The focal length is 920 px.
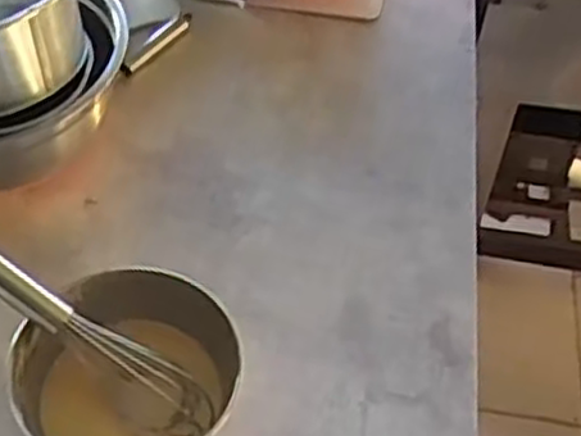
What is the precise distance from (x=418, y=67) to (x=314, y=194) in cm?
21.3

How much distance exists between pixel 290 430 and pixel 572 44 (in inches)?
29.73

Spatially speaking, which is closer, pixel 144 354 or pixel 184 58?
pixel 144 354

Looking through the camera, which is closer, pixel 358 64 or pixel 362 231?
pixel 362 231

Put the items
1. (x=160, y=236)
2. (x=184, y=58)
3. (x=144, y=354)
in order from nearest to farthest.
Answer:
(x=144, y=354)
(x=160, y=236)
(x=184, y=58)

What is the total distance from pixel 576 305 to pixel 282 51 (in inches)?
34.69

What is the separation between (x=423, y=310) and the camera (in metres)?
0.77

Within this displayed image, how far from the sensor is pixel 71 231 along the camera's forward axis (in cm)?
79.3

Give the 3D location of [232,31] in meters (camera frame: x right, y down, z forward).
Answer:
(-0.060, -0.194, 0.959)

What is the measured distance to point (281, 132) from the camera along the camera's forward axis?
0.88m

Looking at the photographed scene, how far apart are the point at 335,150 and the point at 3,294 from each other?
1.165ft

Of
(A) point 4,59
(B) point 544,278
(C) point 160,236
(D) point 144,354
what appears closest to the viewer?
(D) point 144,354

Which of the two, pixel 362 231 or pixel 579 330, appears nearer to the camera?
pixel 362 231

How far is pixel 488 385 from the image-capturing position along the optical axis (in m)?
1.58

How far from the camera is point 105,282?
67.7cm

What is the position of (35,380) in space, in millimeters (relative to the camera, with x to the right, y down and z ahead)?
(-180, 115, 640)

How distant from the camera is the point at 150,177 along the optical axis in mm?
830

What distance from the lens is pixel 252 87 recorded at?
2.974ft

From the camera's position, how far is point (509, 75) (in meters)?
1.26

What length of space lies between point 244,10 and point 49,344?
47.2 centimetres

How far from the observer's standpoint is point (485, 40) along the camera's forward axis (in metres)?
1.21

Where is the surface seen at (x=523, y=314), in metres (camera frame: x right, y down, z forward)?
(0.389, 0.162, 1.604)

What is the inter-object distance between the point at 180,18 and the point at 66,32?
225 mm
